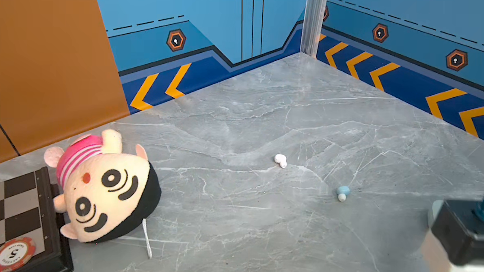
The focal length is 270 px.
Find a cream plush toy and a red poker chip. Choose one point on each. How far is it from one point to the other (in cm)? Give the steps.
Cream plush toy: at (109, 184), depth ~ 32.9 cm
Red poker chip: at (15, 253), depth ~ 31.0 cm
Difference across the image ~ 12.0 cm
Depth difference = 32.9 - 31.0 = 1.9 cm
Distance = sqrt(difference across the image**2 + depth difference**2) = sqrt(12.0**2 + 1.9**2) = 12.1 cm
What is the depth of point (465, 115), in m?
0.662
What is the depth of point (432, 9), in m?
0.634
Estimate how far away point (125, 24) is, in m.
0.516
